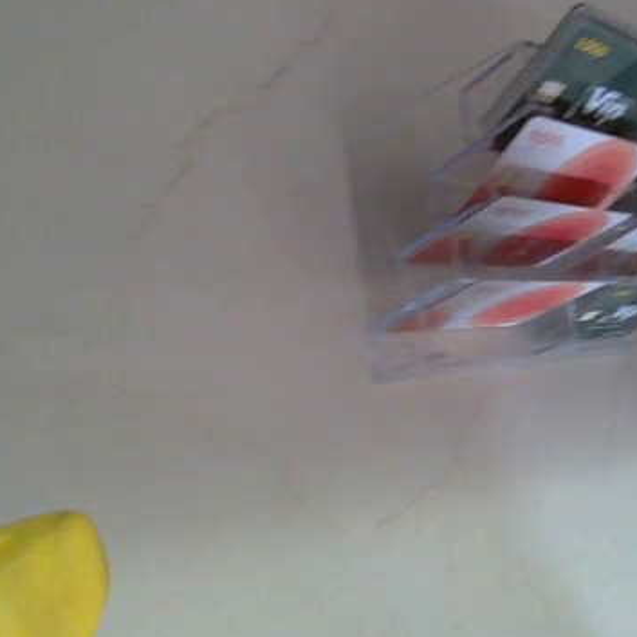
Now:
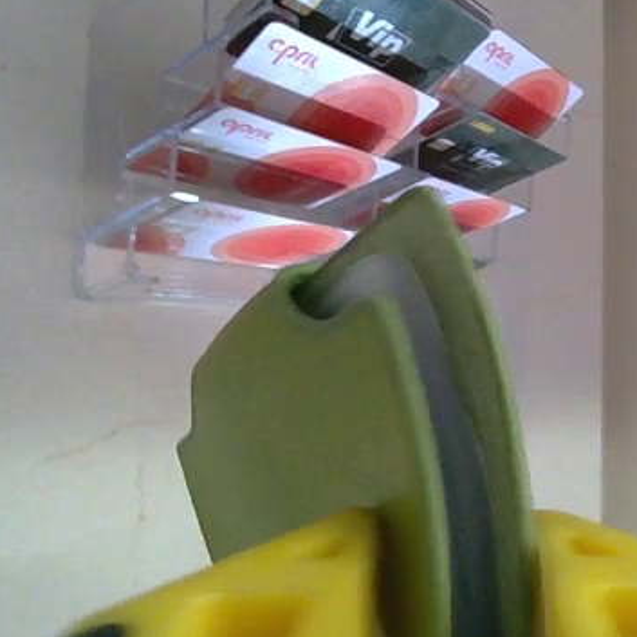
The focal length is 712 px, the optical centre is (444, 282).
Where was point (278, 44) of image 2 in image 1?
[535, 134]
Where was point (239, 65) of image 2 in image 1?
[502, 159]
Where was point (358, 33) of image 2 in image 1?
[588, 107]
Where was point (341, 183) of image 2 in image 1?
[576, 239]
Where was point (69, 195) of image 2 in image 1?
[354, 294]
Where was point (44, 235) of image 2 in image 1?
[343, 332]
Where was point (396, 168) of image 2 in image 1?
[624, 218]
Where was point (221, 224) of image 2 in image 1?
[486, 297]
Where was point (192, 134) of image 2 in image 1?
[466, 224]
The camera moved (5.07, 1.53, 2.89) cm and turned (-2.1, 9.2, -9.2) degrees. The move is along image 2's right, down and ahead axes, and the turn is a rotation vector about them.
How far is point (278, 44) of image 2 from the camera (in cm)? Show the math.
Same point in image 1: (535, 134)
Lens distortion: small
Without the rotation = (535, 134) rotated by (2.1, -9.2, 9.2) degrees = (445, 116)
Shift in x = 445 - 278 = 167 px
Pixels from centre = 445 - 444 = 1 px
Depth = (focal length × move right - pixels from centre × move ahead) / shift = (712 × 5.07 - 1 × 2.89) / 167 = (3609.84 - 2.89) / 167 = 3606.95 / 167 = 21.6 cm
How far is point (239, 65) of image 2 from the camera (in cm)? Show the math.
Same point in image 1: (502, 159)
Lens distortion: small
Without the rotation = (502, 159) rotated by (2.1, -9.2, 9.2) degrees = (409, 134)
Shift in x = 409 - 239 = 170 px
Pixels from centre = 409 - 444 = -35 px
Depth = (focal length × move right - pixels from centre × move ahead) / shift = (712 × 5.07 - (-35) × 2.89) / 170 = (3609.84 - (-101.15)) / 170 = 3710.99 / 170 = 21.8 cm
